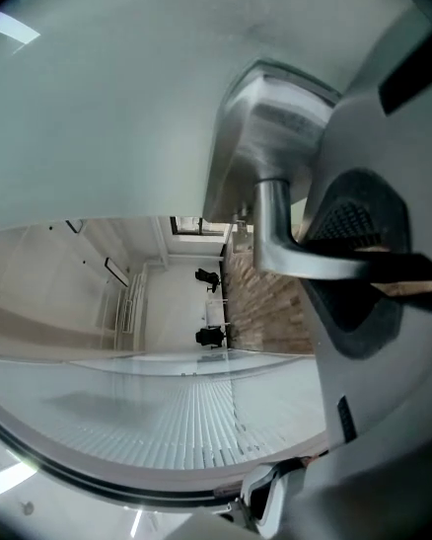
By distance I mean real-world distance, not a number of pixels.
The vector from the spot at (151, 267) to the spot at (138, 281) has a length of eighty-one centimetres.
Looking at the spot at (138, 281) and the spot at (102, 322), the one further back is the spot at (138, 281).
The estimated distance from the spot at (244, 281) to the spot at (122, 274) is two hundred ninety-six centimetres.
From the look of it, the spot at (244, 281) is three hundred twenty-five centimetres from the camera.
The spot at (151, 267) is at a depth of five hundred forty-three centimetres.
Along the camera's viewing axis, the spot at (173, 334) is four hundred fifty-six centimetres out.
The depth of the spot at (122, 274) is three hundred thirty-three centimetres.
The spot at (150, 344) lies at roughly four hundred thirty-three centimetres from the camera.
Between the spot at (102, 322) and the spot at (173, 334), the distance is two hundred fifteen centimetres.
